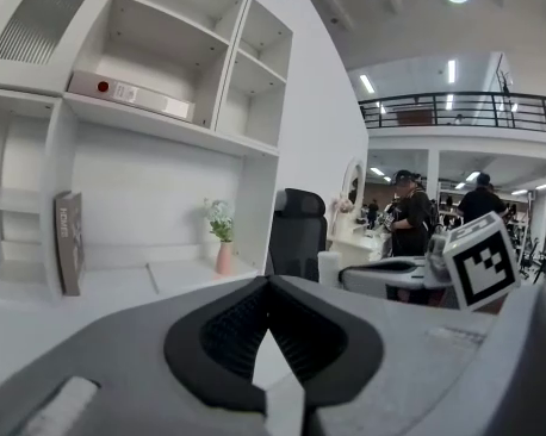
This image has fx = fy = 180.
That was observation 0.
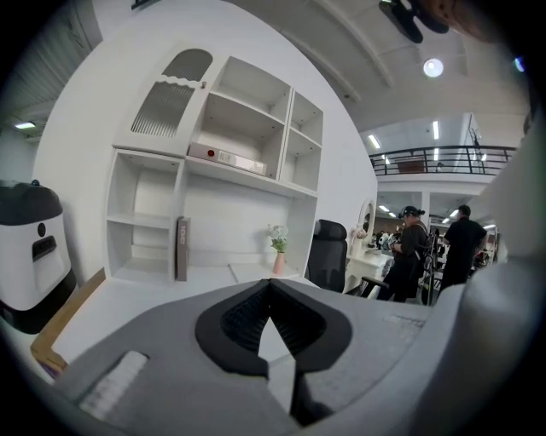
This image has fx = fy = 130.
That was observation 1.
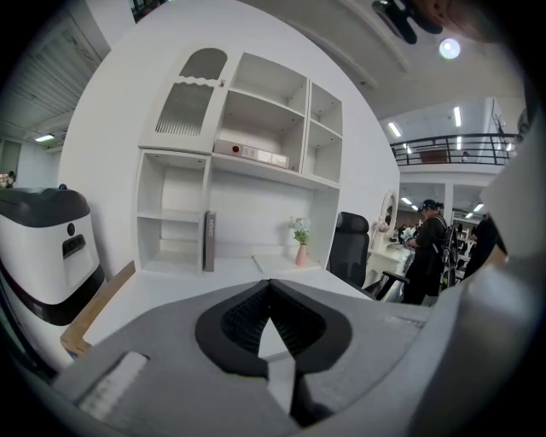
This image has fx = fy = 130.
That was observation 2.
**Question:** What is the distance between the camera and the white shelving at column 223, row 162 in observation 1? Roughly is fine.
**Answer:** 18 inches

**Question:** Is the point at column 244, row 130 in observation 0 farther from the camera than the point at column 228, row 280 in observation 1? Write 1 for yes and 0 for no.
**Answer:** 1

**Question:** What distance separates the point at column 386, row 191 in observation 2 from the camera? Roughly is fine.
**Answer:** 58 inches

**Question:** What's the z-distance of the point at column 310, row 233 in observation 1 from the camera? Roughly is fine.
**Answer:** 30 inches

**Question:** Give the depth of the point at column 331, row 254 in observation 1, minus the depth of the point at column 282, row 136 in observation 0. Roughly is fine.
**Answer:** 16 inches

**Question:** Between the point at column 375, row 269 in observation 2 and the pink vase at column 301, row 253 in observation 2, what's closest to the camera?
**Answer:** The pink vase at column 301, row 253 in observation 2

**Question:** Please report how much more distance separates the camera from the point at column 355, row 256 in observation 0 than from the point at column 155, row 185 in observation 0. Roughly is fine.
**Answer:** 37 inches

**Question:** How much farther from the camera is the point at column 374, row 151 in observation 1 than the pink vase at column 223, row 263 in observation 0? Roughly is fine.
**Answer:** 128 inches

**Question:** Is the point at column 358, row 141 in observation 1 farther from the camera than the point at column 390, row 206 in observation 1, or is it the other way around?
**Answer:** The point at column 390, row 206 in observation 1

